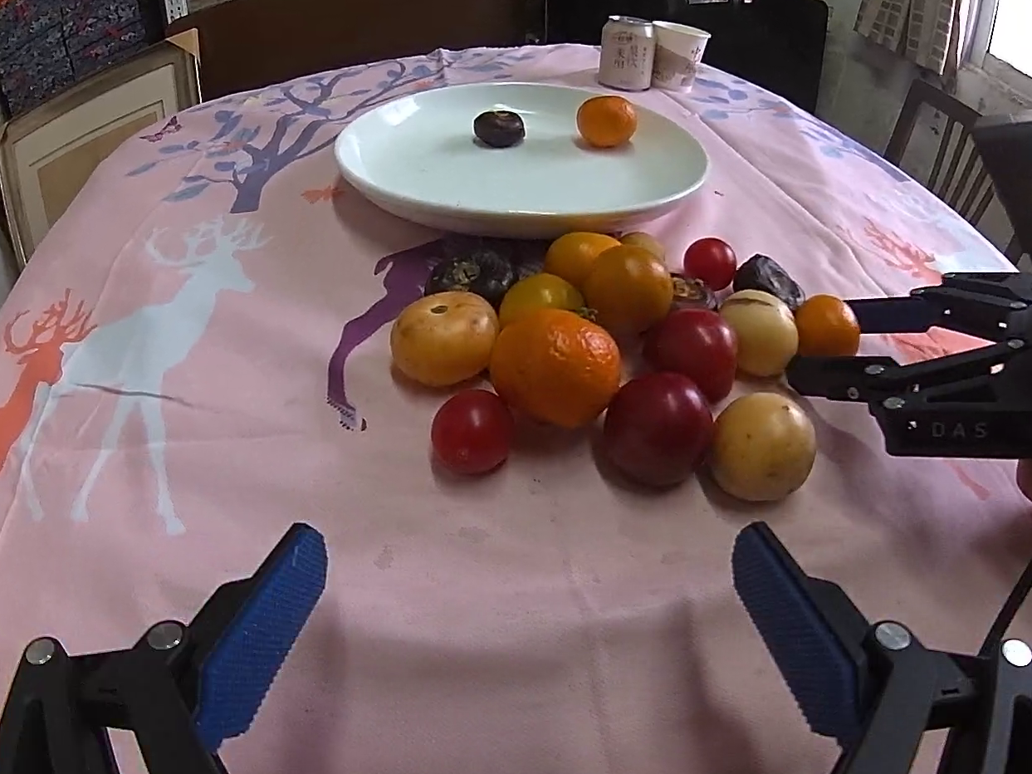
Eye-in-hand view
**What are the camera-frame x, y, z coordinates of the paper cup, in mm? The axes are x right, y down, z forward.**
(180, -405, 486)

